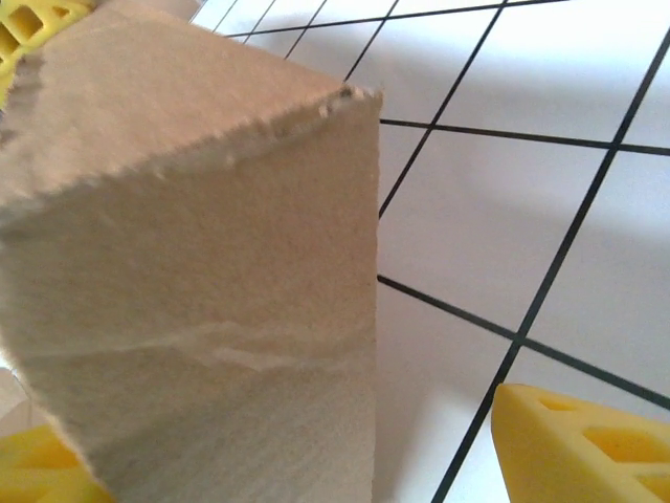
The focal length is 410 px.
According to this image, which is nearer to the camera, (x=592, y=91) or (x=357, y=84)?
(x=592, y=91)

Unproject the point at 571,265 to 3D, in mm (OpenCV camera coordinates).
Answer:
(100, 4, 174)

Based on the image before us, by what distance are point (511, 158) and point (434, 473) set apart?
0.155 m

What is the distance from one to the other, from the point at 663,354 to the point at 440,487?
0.095 metres

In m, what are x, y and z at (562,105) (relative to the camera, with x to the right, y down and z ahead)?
(0.118, -0.078, 0.212)

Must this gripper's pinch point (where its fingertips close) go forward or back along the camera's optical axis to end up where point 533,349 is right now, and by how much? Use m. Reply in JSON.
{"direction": "forward", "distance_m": 0.074}

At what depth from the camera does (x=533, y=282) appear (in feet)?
0.588

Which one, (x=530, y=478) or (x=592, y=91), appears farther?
(x=592, y=91)

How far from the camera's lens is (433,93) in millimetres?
266

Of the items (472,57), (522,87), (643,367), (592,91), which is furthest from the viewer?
(472,57)

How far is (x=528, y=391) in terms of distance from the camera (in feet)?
0.273

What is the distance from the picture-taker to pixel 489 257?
0.195 m

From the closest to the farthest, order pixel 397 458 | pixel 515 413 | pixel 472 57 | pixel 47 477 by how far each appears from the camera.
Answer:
pixel 47 477 < pixel 515 413 < pixel 397 458 < pixel 472 57

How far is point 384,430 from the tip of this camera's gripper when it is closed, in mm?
103

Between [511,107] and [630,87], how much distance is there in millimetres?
54

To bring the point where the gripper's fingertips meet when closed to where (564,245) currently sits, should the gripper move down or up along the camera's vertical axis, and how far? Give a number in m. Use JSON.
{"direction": "up", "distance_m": 0.039}

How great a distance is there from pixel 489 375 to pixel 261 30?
0.439m

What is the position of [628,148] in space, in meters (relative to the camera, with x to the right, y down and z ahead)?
(0.132, -0.048, 0.184)

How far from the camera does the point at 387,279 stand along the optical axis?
0.722ft

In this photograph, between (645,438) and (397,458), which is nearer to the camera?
(645,438)

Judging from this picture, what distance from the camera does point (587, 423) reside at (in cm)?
7.0

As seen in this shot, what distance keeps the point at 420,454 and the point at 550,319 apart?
0.255 feet

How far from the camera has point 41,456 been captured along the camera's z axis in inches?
2.63

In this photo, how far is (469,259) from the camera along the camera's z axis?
7.89 inches

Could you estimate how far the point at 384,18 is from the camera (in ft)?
1.105

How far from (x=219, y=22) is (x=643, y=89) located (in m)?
0.512

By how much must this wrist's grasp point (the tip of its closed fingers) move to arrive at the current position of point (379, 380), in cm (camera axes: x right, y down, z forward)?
(1.9, 2.5, 10.3)
